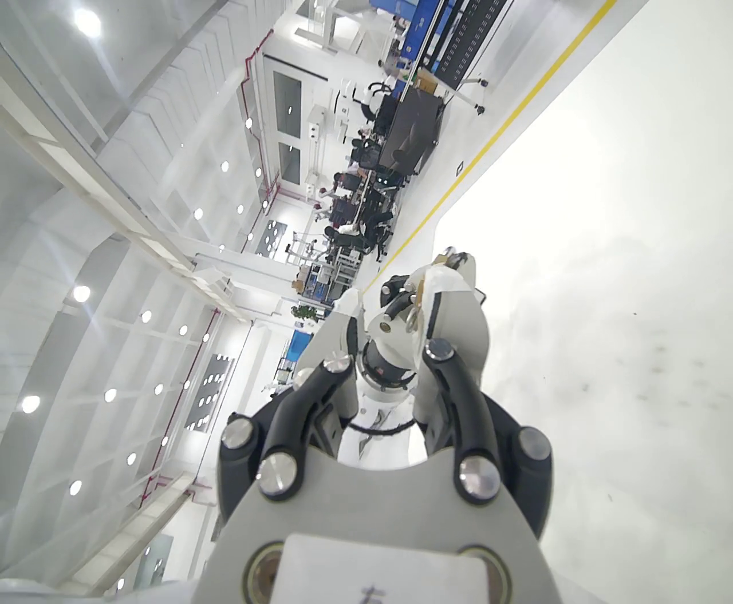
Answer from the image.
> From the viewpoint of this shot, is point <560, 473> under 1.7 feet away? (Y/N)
Y.
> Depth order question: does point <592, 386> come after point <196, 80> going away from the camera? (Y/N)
N.
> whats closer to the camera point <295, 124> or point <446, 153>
point <446, 153>
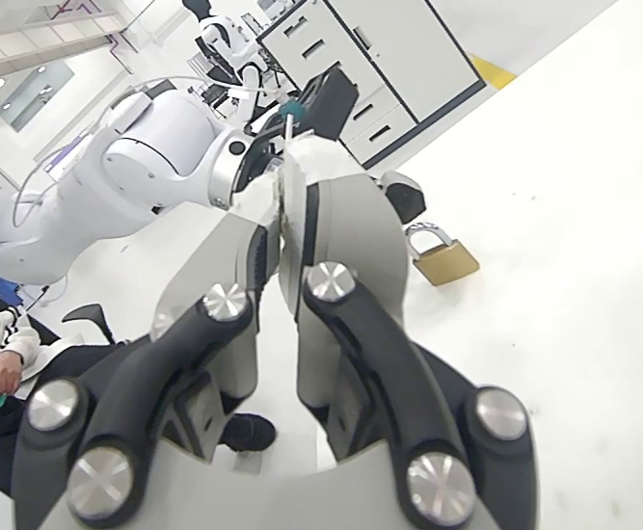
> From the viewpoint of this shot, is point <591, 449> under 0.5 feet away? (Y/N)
N.
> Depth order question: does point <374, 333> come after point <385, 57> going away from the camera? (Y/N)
N.
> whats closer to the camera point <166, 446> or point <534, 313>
point <166, 446>
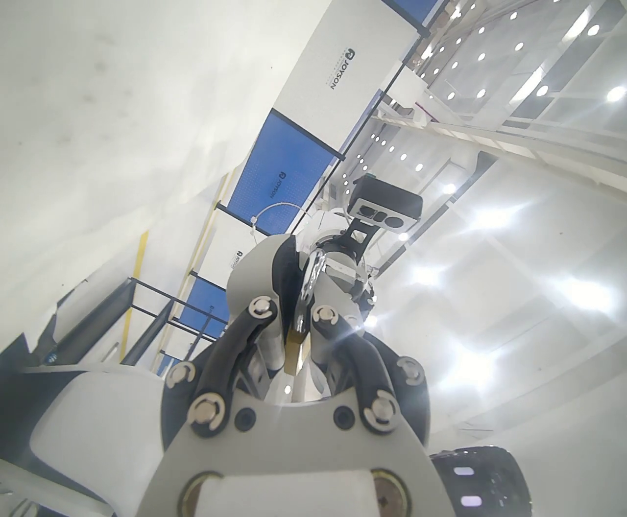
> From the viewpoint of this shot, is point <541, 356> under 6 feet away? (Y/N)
N.
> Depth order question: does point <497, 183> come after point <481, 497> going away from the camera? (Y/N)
Y.
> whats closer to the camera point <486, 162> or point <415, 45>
point <415, 45>
